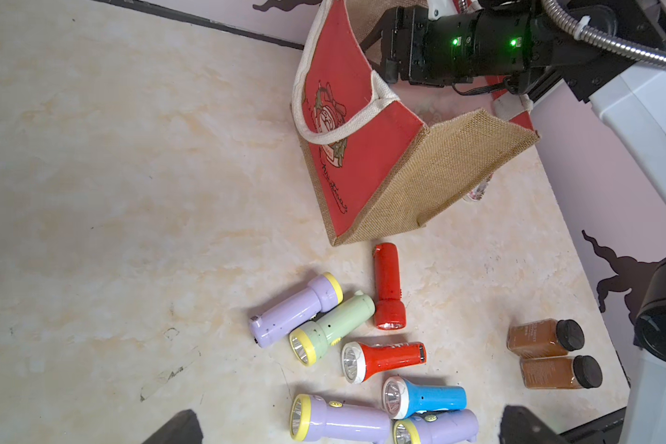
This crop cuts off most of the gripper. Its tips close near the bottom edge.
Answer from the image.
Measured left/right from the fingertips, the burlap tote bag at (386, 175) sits 1.7 in to the right.
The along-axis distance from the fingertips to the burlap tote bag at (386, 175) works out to 11.5 in.
